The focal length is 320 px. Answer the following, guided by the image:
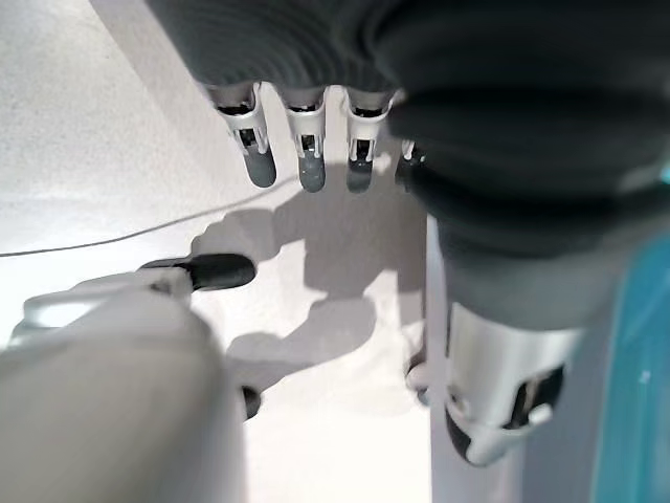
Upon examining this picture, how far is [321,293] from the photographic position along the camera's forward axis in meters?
0.73

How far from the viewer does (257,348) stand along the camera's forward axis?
0.70 m

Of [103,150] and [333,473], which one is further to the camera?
[333,473]

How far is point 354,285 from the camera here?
757 millimetres

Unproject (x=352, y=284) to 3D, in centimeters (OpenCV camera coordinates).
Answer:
(5.3, 1.3, 75.5)

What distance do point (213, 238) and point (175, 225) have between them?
70mm

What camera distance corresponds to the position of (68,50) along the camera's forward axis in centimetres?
54.0

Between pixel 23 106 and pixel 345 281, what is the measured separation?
2.114ft

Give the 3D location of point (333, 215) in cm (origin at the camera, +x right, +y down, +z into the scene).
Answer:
(0.8, -14.3, 72.3)

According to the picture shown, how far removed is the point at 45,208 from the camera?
54.5 cm

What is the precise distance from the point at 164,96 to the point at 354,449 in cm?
85.6

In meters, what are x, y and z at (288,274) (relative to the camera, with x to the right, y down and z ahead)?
(-0.092, -0.011, 0.706)

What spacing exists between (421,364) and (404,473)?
29.1cm

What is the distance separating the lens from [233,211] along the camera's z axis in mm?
653

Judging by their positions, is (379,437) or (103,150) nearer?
(103,150)

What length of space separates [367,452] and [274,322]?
41.4cm

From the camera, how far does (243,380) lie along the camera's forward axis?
699mm

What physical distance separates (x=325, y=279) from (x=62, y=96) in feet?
1.85

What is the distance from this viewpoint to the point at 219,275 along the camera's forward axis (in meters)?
0.62

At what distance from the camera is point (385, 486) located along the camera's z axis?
2.749ft
